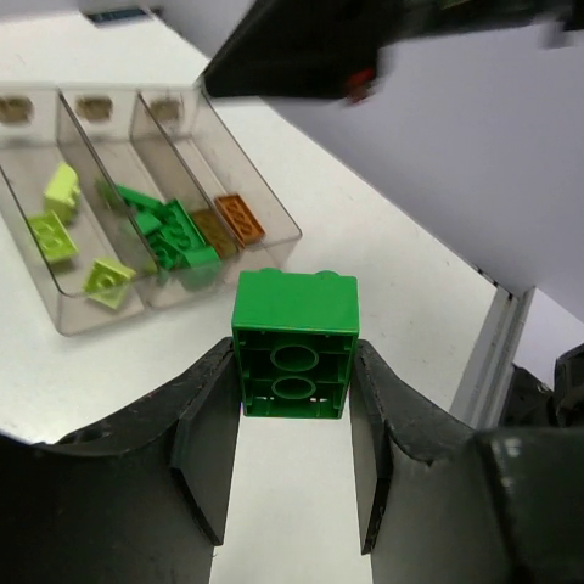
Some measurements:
The gripper's maximum opening is 0.01 m. Is the dark green lego at pixel (296, 321) too wide to go between the fingers? Answer: yes
Would a person carrying the yellow-green lego at pixel (118, 274) over to the dark green lego at pixel (296, 321) have to move it toward the right or the left side of the photo? Answer: right
Is the orange brick at pixel (205, 219) a place that the dark green lego at pixel (296, 321) reaches by moving closer to the camera or farther from the camera? Answer: farther
Would a person carrying the orange brick at pixel (205, 219) over to the dark green lego at pixel (296, 321) have to move it toward the right or the left side of the photo? Answer: right
Is the dark green lego at pixel (296, 321) down or up from the orange brick at pixel (205, 219) as it appears in the image? Answer: down
If the gripper picked up the dark green lego at pixel (296, 321), would it bring it closer to the camera or farther from the camera to place it at the yellow-green lego at pixel (118, 274)? Answer: farther
